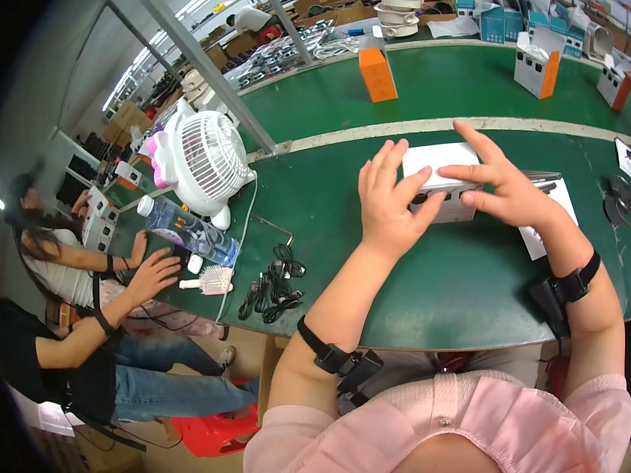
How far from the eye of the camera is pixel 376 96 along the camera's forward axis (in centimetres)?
49.5

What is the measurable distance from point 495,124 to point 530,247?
0.901ft

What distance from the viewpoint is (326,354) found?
0.28 metres

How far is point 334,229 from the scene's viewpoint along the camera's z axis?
41.3 centimetres

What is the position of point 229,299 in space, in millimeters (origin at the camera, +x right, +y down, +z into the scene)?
(-179, 128, 466)

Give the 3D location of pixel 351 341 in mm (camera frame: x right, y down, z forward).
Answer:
(44, 137, 292)

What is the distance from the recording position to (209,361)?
3.610 feet

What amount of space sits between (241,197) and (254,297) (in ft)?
0.82

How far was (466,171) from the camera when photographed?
0.23 m

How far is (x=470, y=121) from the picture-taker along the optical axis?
0.38m

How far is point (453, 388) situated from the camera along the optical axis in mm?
200

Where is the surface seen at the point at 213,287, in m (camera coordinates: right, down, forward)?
(-0.215, 0.105, 0.468)

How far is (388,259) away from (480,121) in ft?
1.22

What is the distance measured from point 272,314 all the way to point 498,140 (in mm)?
536

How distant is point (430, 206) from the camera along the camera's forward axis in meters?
0.24

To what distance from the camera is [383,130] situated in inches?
17.87

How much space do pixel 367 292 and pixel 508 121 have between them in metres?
0.45

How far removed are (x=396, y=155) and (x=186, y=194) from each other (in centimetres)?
35.6
